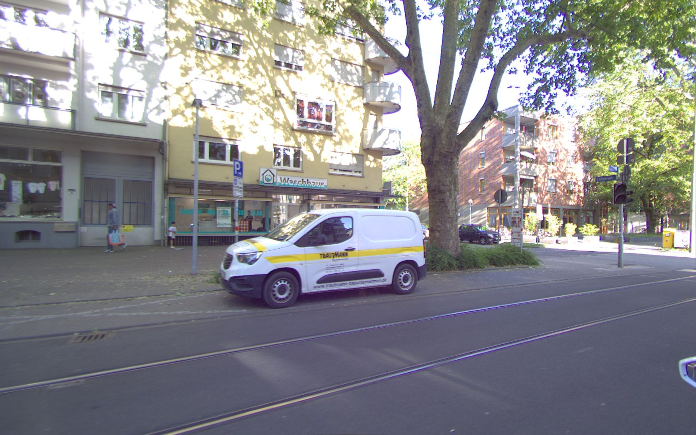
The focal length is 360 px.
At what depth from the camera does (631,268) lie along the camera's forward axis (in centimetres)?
1237

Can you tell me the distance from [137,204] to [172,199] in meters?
4.51

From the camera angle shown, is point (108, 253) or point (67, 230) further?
point (67, 230)

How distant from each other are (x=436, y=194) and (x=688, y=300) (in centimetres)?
621

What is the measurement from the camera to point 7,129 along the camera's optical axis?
13.7m

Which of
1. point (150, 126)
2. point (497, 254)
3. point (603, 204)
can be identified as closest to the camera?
point (497, 254)

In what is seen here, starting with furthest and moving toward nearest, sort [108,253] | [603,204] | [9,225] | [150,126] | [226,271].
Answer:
1. [603,204]
2. [150,126]
3. [9,225]
4. [108,253]
5. [226,271]

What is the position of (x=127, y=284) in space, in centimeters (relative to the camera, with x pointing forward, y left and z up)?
(811, 508, -139)

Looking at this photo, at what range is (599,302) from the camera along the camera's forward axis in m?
6.93

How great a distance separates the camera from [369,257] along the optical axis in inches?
286

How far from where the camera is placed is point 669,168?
34.4m

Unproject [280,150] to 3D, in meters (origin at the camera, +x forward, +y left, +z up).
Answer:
(20.24, 3.96, 3.78)

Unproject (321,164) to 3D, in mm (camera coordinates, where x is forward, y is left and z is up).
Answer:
(21228, 1742, 3160)

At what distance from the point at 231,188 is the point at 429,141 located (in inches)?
243

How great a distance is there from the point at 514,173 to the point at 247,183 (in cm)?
3005

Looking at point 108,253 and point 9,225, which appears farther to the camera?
point 9,225

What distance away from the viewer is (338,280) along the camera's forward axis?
6.96 meters

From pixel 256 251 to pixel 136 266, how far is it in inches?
260

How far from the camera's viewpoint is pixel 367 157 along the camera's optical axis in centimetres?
2280

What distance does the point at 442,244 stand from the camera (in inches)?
442

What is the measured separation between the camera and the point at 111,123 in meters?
16.2

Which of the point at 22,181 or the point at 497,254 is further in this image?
the point at 22,181

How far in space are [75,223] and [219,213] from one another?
5.95m
